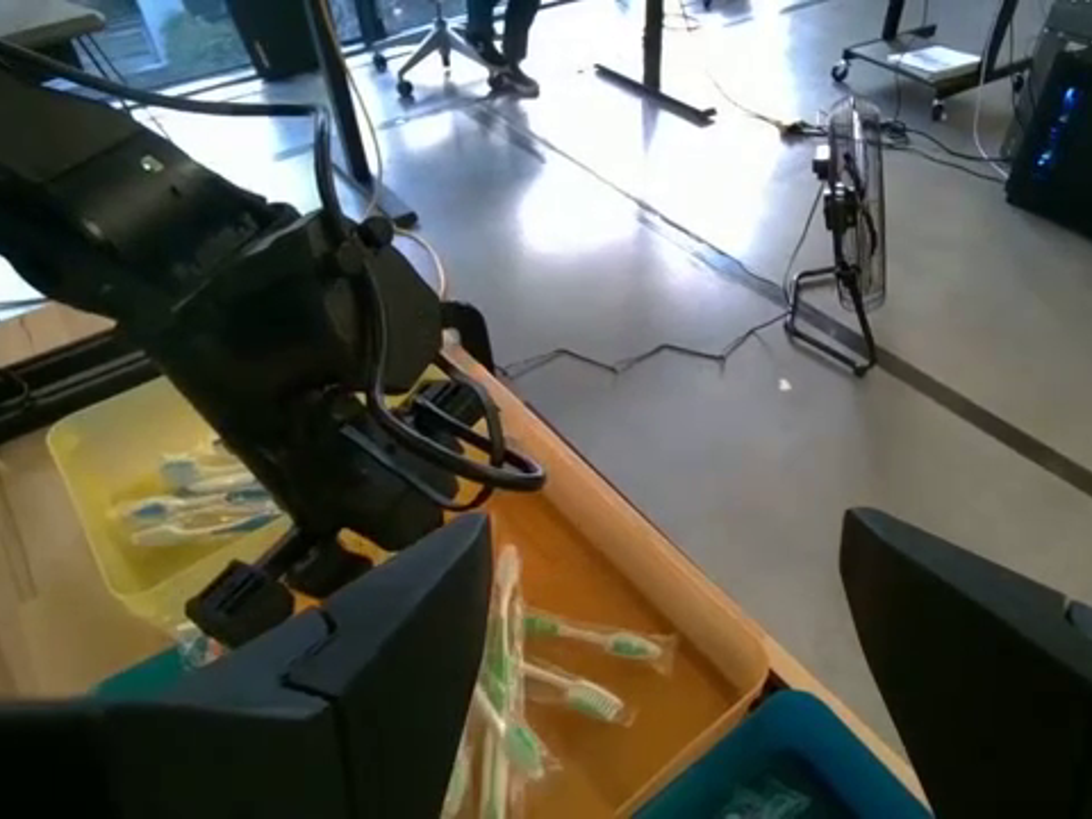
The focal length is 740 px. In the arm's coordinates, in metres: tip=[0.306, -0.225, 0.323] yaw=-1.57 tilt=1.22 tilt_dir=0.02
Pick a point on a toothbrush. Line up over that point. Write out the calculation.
Toothbrush: at (592, 701)
Where the gripper would land: below the image
Error right in the image ≈ -0.032 m
Error up in the image ≈ 0.133 m
Image right, in the arm's axes = (cos(yaw), sin(yaw)) = (cos(-1.57), sin(-1.57)) = (0.001, -1.000)
Image up, in the arm's axes = (-sin(yaw), cos(yaw)) = (1.000, 0.001)
Move = error right × image right + error up × image up = -0.032 × (0.001, -1.000) + 0.133 × (1.000, 0.001) = (0.133, 0.032) m
New position = tip + move = (0.306, -0.225) + (0.133, 0.032) = (0.439, -0.193) m
Distance to move = √(0.133² + 0.032²) = 0.137 m
Already lined up (within 0.02 m)? 0.137 ≥ 0.02, so no
